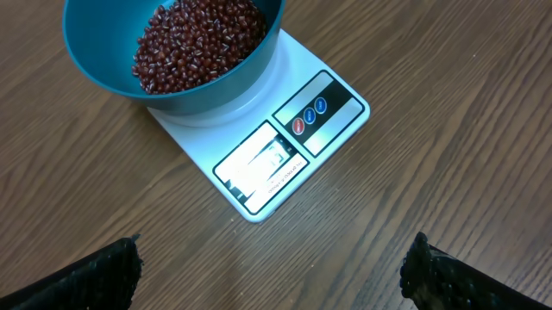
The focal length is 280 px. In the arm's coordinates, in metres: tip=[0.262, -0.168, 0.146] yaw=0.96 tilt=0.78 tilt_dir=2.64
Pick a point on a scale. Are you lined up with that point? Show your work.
Scale: pixel (260, 142)
Where the gripper would land if lowered vertically: (293, 251)
Offset right in the picture ≈ -0.028 m
Offset up in the picture ≈ 0.093 m
Picture right, in the arm's axes = (cos(yaw), sin(yaw)) = (cos(0.96), sin(0.96)) = (0.574, 0.819)
Picture up, in the arm's axes = (-sin(yaw), cos(yaw)) = (-0.819, 0.574)
Move = offset right · picture right + offset up · picture up = -0.028 · (0.574, 0.819) + 0.093 · (-0.819, 0.574) = (-0.092, 0.030) m
Target = tip + move = (0.262, -0.168) + (-0.092, 0.030) = (0.170, -0.138) m
Distance to move = √((-0.092)² + 0.030²) = 0.097 m
Lined up (within 0.02 m)? 0.097 ≥ 0.02, so no
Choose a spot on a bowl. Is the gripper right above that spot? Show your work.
Bowl: pixel (104, 24)
Where the gripper would land if lowered vertically: (293, 251)
Offset right in the picture ≈ -0.154 m
Offset up in the picture ≈ 0.179 m
Picture right, in the arm's axes = (cos(yaw), sin(yaw)) = (cos(0.96), sin(0.96)) = (0.574, 0.819)
Picture up, in the arm's axes = (-sin(yaw), cos(yaw)) = (-0.819, 0.574)
Move = offset right · picture right + offset up · picture up = -0.154 · (0.574, 0.819) + 0.179 · (-0.819, 0.574) = (-0.235, -0.023) m
Target = tip + move = (0.262, -0.168) + (-0.235, -0.023) = (0.027, -0.191) m
Distance to move = √((-0.235)² + (-0.023)²) = 0.236 m
Lined up (within 0.02 m)? 0.236 ≥ 0.02, so no
